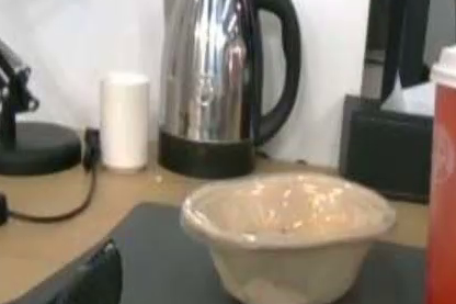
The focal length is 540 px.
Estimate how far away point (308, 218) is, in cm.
56.1
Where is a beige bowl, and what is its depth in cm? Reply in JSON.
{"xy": [286, 243], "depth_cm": 42.2}
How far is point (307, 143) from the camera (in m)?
0.911
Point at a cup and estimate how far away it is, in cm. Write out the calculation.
Position in the image: (125, 89)
Edges: (101, 121), (148, 121)
Apparent span = 148 - 101 = 47 px
Actual span ~ 6.2 cm
Distance = focal length * actual span / apparent span = 540 * 6.2 / 47 = 71.2 cm
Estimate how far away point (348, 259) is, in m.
0.470
